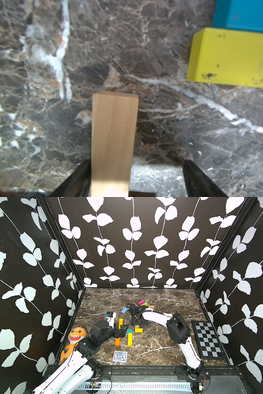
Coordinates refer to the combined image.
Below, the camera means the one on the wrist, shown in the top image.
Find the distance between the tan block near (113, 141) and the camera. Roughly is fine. Approx. 8 cm
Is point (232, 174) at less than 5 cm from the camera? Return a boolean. False
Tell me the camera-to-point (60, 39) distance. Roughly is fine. Approx. 8 cm
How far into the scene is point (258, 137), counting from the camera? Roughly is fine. Approx. 9 cm
